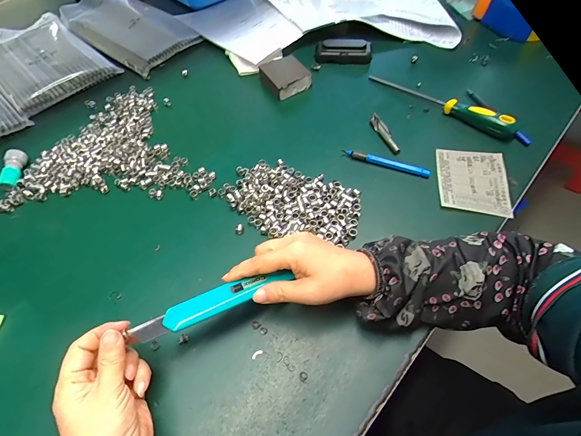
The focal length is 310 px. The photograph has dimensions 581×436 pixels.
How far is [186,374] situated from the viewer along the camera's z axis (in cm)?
30.8

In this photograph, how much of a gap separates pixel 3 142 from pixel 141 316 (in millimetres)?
418

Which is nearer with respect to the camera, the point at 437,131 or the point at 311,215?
the point at 311,215

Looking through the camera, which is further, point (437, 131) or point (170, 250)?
point (437, 131)

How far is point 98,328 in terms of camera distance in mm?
261

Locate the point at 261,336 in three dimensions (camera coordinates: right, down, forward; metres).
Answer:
(-0.030, 0.124, 0.322)

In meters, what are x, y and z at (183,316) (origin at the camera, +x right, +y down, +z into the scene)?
(-0.094, 0.087, 0.270)

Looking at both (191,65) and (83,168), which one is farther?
(191,65)

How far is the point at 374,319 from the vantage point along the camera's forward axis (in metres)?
0.287

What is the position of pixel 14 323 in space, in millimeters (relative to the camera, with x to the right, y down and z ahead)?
(-305, 116, 340)

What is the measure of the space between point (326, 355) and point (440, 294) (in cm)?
12.6

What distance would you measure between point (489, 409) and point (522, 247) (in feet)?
0.927

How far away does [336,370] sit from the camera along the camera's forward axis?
0.992ft

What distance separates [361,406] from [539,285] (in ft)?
0.634

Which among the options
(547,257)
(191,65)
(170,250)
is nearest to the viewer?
(547,257)

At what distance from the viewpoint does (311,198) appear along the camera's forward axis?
0.410m

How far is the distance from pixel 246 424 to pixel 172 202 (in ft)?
0.927

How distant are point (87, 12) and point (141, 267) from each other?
26.64 inches

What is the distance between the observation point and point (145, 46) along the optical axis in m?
0.643

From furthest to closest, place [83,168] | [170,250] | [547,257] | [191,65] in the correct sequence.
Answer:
[191,65], [83,168], [170,250], [547,257]

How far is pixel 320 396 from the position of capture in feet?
0.957

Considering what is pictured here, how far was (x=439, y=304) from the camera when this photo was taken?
0.298 m

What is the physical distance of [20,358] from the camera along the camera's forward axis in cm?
32.5
